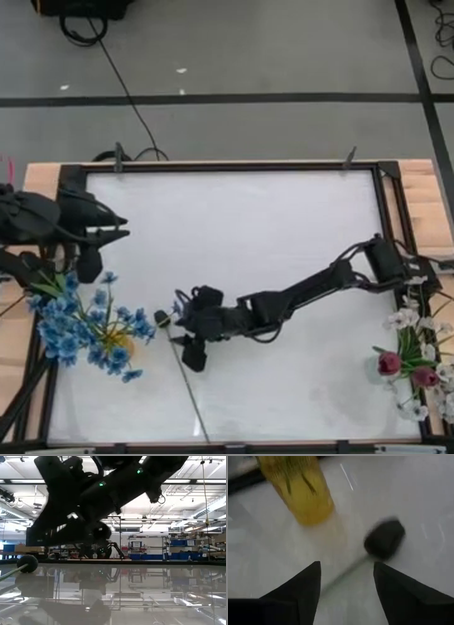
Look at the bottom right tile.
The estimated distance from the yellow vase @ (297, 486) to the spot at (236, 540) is 15 cm.
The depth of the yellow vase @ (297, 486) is 17 cm.
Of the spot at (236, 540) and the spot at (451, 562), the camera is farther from the spot at (236, 540).
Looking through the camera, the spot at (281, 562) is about 19 cm away.
